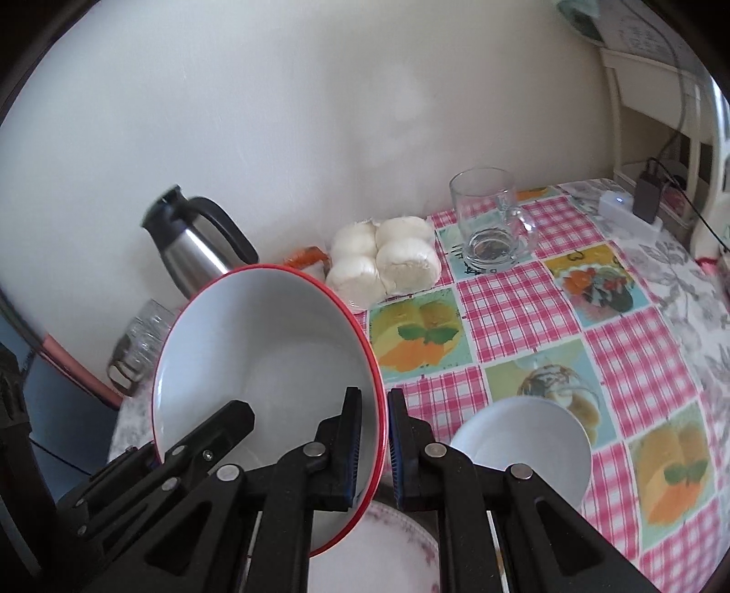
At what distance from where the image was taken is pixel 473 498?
0.055 meters

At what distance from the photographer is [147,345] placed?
489 mm

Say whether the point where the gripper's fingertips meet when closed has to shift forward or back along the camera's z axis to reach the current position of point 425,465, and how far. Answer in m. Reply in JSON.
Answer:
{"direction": "back", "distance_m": 0.057}

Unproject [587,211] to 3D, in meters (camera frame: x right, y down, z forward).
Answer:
(0.351, -0.178, 0.325)

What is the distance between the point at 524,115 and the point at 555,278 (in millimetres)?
314

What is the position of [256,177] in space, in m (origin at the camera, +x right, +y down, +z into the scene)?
(-0.204, -0.260, 0.428)

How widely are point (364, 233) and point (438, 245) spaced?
4.68 inches

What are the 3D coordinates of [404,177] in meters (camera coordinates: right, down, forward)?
(0.062, -0.256, 0.449)

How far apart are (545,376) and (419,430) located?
214 mm

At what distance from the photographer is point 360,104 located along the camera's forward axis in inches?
13.61

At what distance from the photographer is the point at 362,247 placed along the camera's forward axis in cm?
35.8

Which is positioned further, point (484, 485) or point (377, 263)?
point (377, 263)

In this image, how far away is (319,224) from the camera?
513 millimetres

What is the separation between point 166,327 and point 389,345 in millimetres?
561

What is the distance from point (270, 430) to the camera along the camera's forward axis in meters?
0.146

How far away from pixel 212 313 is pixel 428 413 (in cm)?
21.8

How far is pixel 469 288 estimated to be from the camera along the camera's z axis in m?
0.338

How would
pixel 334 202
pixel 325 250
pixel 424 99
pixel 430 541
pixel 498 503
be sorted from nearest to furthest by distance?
pixel 498 503 → pixel 430 541 → pixel 424 99 → pixel 334 202 → pixel 325 250

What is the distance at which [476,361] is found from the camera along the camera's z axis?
0.275 m

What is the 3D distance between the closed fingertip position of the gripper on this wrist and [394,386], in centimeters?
17.4

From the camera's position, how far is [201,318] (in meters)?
0.123

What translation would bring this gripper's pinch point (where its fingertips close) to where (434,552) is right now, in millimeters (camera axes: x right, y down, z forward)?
(43, 123, 13)

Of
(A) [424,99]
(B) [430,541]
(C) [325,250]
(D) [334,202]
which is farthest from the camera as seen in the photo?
(C) [325,250]

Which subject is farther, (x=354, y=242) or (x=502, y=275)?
(x=354, y=242)

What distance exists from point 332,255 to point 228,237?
14.5 cm

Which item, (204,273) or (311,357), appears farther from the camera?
(204,273)

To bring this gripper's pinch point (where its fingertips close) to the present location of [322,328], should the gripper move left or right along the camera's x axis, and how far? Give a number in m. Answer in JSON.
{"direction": "left", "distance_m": 0.024}
